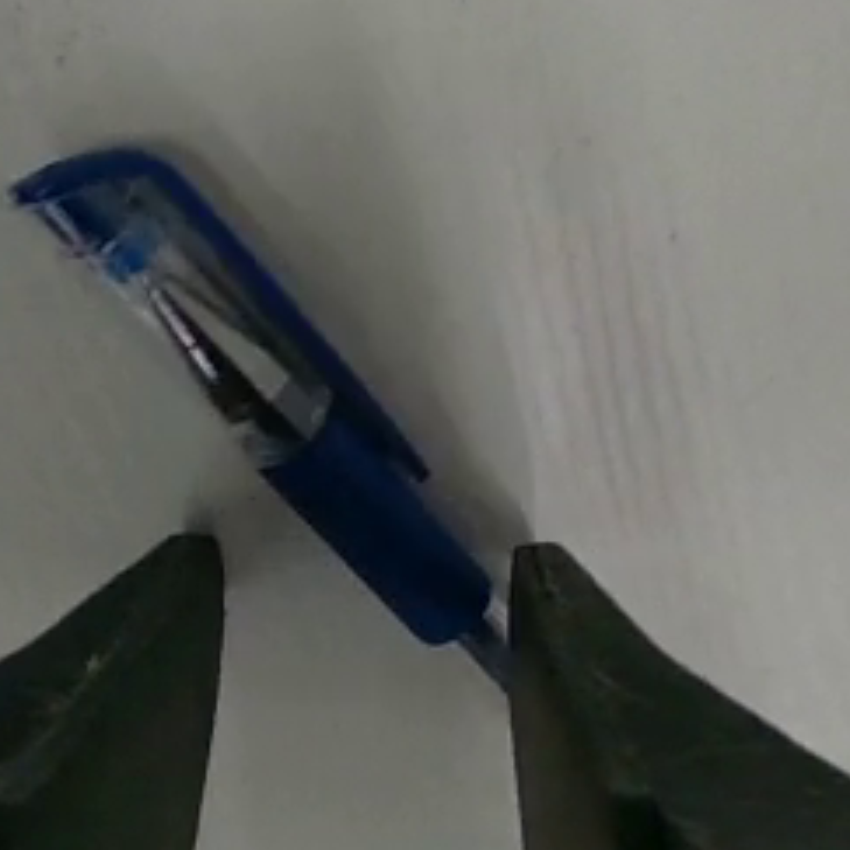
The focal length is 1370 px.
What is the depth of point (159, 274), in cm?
12.7
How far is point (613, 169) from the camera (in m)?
0.130
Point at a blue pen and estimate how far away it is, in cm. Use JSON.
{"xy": [124, 208], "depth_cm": 12.4}
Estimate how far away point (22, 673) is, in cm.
10.1
